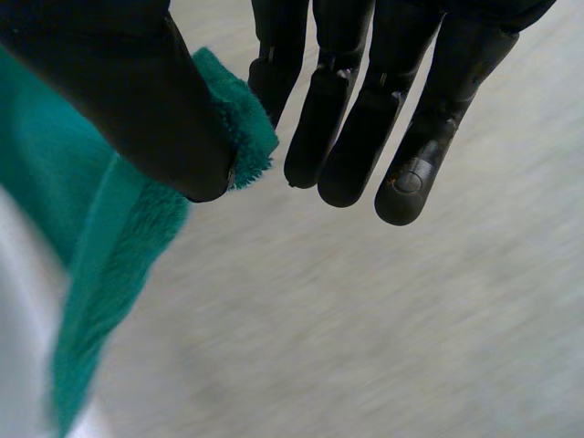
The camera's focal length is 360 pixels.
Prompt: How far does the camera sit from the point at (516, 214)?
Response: ~56.8 cm

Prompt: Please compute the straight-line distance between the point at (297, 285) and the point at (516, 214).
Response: ~36.7 cm

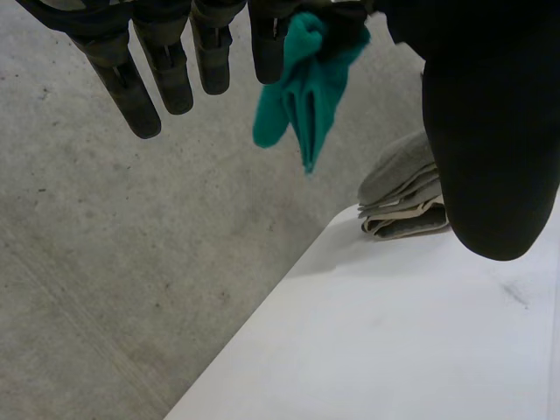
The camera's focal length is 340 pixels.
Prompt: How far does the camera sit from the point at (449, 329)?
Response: ~36.4 cm

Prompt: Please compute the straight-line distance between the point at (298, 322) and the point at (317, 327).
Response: ~5.6 cm

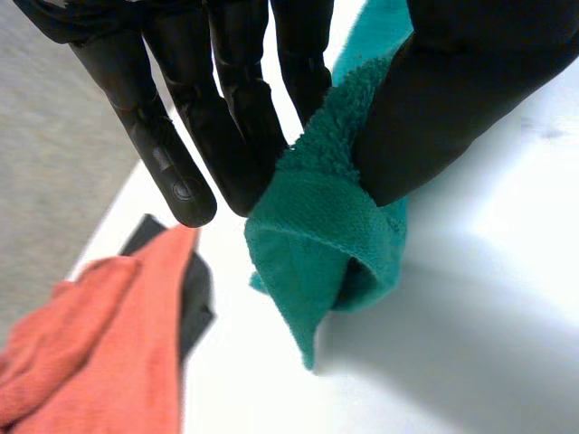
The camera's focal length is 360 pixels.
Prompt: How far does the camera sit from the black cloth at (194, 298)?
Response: ~31.2 cm

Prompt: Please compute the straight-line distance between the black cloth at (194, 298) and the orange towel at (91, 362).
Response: ~13.8 cm

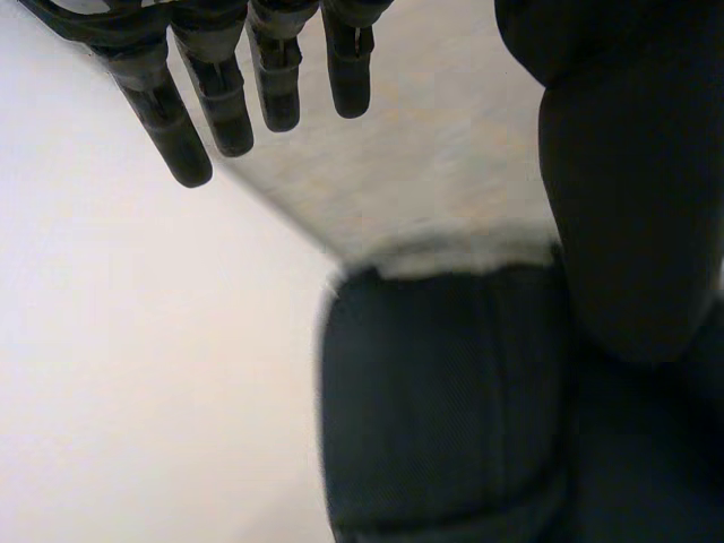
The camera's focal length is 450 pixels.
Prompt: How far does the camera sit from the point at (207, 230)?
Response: ~62.0 cm

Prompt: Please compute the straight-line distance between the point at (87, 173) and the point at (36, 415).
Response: ~32.7 cm

